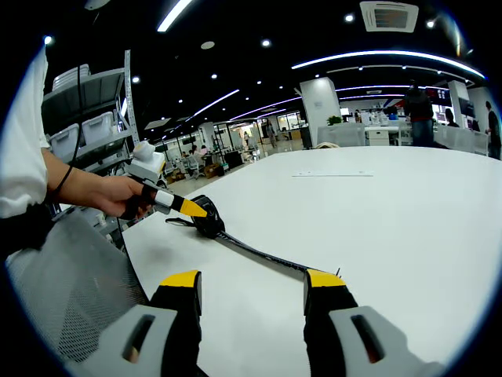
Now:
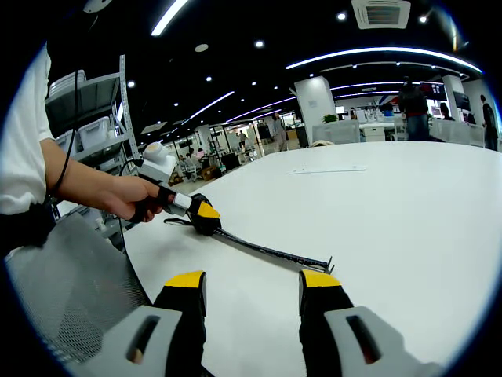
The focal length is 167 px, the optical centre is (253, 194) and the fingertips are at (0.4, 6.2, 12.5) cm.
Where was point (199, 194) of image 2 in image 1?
[203, 195]
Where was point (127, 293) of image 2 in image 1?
[127, 293]
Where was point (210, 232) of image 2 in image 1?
[213, 234]
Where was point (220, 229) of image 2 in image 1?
[223, 233]
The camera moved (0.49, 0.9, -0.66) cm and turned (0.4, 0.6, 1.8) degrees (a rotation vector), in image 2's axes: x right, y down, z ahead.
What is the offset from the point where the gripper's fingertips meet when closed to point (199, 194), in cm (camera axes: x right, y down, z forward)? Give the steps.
Match in image 1: (203, 195)
Lens distortion: small
Corrected for the turn = (203, 195) rotated by (-0.4, -0.6, -1.8) degrees = (201, 198)
Parallax in y = 198 - 194 = 4 px, too small to triangulate
Estimated depth ≈ 35.4 cm
Right of the camera ≈ -11.8 cm
Down from the camera ≈ 0.0 cm
Offset = (right, down, depth) - fingertips = (-11.8, 0.0, 35.4) - (0.4, 6.2, 12.5) = (-12.2, -6.2, 22.9) cm
Is that point where the fingertips would close? no
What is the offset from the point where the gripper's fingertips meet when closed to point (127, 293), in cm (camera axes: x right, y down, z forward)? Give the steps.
Match in image 1: (127, 293)
Lens distortion: too large to triangulate
Estimated depth ≈ 19.1 cm
Right of the camera ≈ -22.4 cm
Down from the camera ≈ 17.6 cm
Offset = (right, down, depth) - fingertips = (-22.4, 17.6, 19.1) - (0.4, 6.2, 12.5) = (-22.8, 11.4, 6.6) cm
Is that point where the fingertips would close? no
